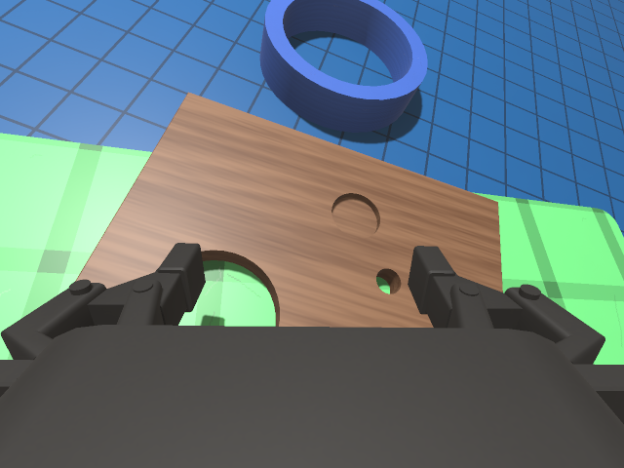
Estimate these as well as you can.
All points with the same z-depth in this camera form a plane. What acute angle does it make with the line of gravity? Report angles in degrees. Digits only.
60
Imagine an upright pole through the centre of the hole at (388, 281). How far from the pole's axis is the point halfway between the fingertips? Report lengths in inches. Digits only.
1.7
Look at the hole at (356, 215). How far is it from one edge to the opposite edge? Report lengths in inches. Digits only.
0.9
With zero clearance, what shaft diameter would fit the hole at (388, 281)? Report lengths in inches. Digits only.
0.4
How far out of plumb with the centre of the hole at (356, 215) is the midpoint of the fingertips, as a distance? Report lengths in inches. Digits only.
1.9
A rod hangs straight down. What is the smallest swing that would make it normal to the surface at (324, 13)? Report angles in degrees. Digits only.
90
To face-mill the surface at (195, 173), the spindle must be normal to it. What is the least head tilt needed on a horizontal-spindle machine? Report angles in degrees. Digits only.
90
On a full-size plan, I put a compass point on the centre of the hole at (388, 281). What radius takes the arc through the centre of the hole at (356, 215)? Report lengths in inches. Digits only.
1.3
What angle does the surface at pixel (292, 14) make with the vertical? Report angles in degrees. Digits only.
0
